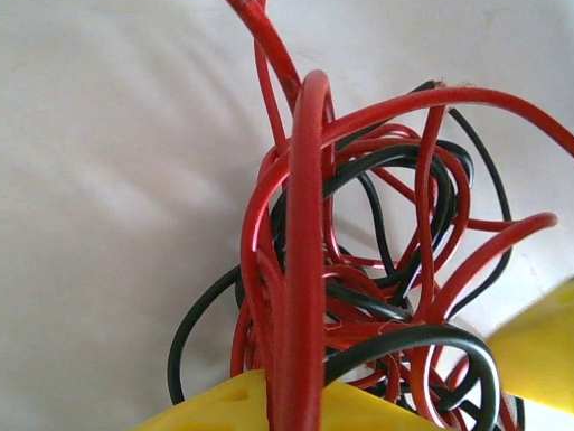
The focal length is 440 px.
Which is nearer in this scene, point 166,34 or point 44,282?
point 44,282

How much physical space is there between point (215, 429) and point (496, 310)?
0.532 ft

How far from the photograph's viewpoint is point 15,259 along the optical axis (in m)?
0.11

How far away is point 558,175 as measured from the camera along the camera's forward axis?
23.4 centimetres

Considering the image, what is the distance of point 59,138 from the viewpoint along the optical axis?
115 millimetres

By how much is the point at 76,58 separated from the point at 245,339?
89 millimetres

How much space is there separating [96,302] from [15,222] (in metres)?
0.03

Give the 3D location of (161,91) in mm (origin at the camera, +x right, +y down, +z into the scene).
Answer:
(-37, -37, 131)

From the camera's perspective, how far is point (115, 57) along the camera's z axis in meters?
0.13

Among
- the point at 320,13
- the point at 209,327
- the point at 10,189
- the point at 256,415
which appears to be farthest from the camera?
the point at 320,13

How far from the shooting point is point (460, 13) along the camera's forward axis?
0.690ft

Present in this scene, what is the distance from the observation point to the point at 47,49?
117mm

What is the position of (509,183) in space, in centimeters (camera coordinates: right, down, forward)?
(10.6, -1.5, 21.2)

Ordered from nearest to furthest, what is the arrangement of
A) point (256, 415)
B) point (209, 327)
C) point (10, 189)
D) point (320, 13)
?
1. point (256, 415)
2. point (10, 189)
3. point (209, 327)
4. point (320, 13)

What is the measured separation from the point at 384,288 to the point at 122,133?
93 millimetres

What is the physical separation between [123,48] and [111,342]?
0.08 m

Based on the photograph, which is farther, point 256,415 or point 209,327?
point 209,327

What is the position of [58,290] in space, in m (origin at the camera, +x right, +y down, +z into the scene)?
(-0.058, 0.019, 0.110)

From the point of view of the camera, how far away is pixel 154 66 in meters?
0.13

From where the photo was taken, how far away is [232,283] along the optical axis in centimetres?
12.8

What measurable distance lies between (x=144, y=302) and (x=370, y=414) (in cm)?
7.2

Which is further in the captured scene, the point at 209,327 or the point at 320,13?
the point at 320,13

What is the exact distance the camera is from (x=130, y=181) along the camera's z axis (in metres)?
0.12
